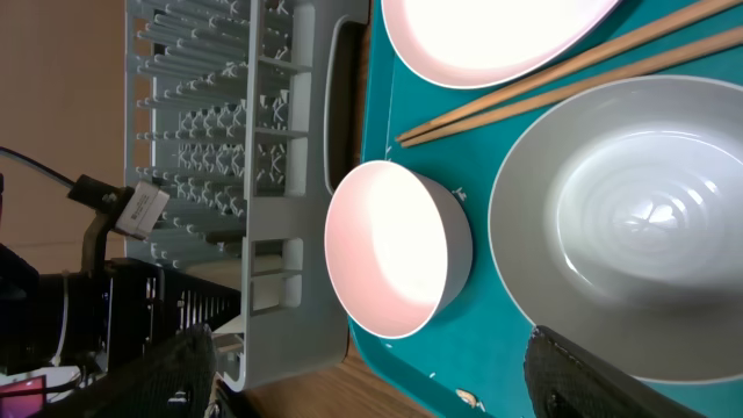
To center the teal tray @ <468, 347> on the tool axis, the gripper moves 6.9 centimeters to the right and 12.6 centimeters down.
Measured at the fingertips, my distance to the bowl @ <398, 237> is 20.7 centimeters.
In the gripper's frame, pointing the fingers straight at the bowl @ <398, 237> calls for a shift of 2.3 centimeters to the right and 7.5 centimeters down.
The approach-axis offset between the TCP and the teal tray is 12.6 centimeters.
